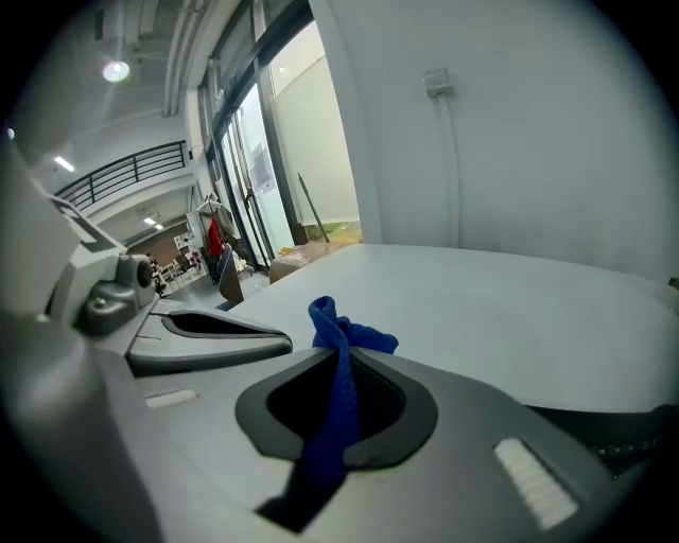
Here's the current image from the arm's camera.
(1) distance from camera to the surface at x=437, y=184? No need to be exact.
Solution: I'd say 0.4 m.
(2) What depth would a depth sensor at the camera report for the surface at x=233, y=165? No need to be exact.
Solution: Approximately 1.7 m.
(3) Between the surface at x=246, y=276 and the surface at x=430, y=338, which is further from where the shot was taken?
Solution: The surface at x=246, y=276 is farther.
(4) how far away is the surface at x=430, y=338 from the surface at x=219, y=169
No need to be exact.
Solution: ~3.7 m
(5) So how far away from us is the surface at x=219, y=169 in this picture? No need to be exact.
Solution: It's 2.2 m away.
